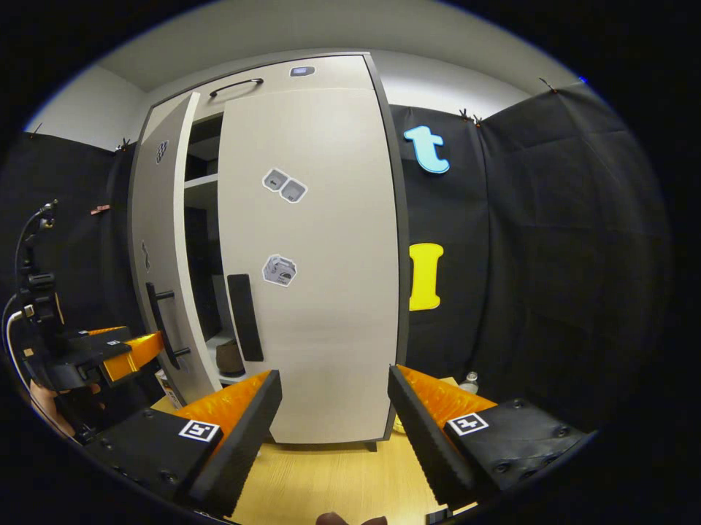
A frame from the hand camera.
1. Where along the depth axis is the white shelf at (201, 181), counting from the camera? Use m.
about 0.342 metres
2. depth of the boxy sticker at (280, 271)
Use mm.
about 321 millimetres
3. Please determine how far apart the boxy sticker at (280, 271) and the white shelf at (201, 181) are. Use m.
about 0.254 metres
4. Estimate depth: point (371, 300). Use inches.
about 13.4 inches
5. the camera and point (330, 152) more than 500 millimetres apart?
no
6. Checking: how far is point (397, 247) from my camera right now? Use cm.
about 33.6 centimetres
